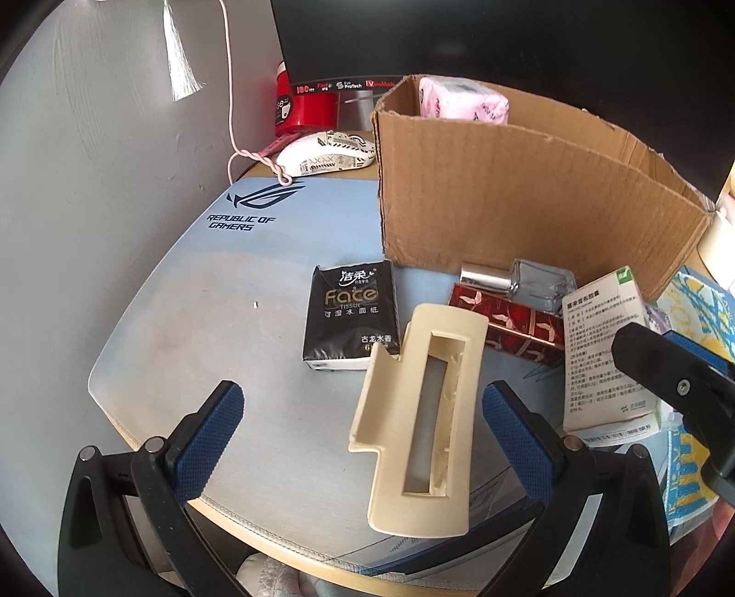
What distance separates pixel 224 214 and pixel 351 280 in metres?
0.189

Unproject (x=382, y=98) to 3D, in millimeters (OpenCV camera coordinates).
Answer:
(11, -118, 134)

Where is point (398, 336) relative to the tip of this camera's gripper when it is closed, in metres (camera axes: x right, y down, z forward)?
(0.017, -0.017, 0.008)

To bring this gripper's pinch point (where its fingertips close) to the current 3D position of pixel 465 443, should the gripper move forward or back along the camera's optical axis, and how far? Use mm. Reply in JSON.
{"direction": "back", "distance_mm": 34}

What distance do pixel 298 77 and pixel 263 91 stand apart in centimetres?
15.8

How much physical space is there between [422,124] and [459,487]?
0.488 ft

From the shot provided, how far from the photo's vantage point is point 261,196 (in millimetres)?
272

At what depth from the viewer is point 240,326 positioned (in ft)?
0.567

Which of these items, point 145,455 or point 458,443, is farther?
point 458,443

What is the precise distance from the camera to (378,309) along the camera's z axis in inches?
5.80

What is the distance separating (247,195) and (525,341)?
29.4 cm

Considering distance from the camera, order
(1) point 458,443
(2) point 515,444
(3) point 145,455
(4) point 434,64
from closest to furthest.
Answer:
(3) point 145,455 → (2) point 515,444 → (1) point 458,443 → (4) point 434,64

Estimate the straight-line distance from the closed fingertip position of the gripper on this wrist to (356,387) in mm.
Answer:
17

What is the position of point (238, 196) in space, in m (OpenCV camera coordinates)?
(-0.140, -0.117, 0.281)

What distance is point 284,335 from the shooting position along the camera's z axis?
167 millimetres

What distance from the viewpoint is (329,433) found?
5.08 inches

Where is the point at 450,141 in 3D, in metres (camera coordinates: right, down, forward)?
(0.039, -0.071, 0.107)

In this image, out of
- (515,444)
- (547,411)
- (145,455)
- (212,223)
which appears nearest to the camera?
(145,455)

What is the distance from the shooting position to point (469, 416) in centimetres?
10.3

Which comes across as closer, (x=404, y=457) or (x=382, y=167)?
(x=404, y=457)

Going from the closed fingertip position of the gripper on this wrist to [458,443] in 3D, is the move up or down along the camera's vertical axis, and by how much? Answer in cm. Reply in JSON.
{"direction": "down", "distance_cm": 2.2}

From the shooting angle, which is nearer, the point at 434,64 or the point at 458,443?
the point at 458,443

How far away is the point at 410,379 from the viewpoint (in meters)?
0.113

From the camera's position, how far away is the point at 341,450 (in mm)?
124

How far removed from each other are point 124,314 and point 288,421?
0.198 m

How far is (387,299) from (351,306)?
0.065 ft

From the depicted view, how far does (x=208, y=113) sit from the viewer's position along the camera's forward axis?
0.262 m
